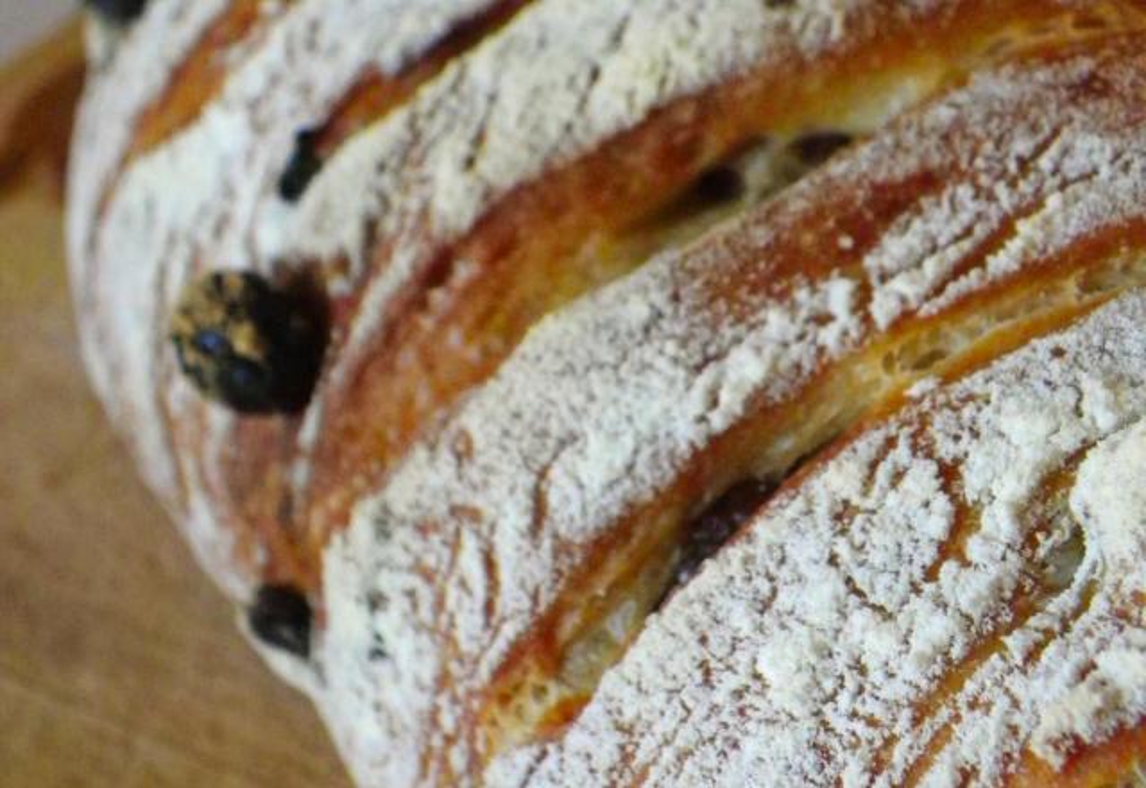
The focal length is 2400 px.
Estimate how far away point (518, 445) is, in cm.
17.1
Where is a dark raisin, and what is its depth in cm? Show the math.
Pixel: (249, 341)
Opposite edges: (178, 307), (317, 375)
Span in pixels = sqrt((317 - 178)^2 + (375 - 307)^2) = 155 px
Real span: about 1.2 cm
Distance = focal length * real span / span in pixels = 2400 * 1.2 / 155 = 18.6 cm
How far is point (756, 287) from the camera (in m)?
0.166
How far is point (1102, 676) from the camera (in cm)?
14.4
